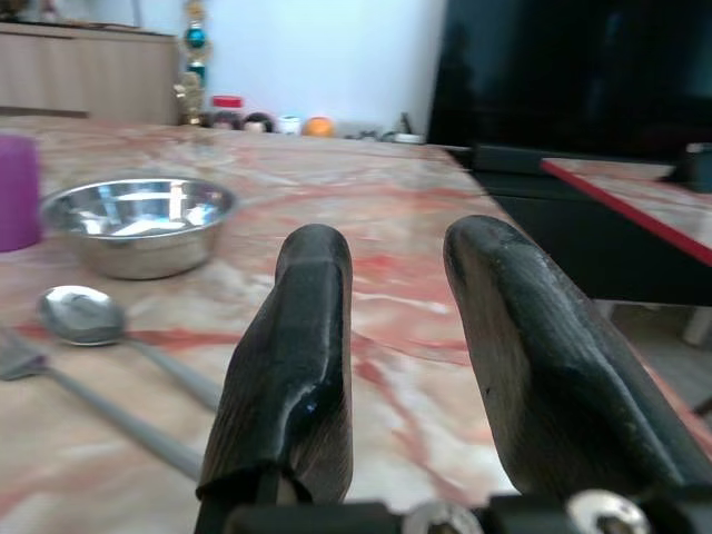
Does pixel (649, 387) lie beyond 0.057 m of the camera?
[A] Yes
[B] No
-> [A] Yes
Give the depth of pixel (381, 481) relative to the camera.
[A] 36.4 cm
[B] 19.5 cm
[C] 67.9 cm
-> [B] 19.5 cm
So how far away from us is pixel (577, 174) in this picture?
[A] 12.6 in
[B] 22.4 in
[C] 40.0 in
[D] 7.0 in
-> [C] 40.0 in
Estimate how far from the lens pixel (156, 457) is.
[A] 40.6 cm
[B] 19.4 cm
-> [B] 19.4 cm
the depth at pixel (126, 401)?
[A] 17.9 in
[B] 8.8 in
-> [B] 8.8 in
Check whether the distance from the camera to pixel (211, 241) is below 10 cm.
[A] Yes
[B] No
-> [B] No
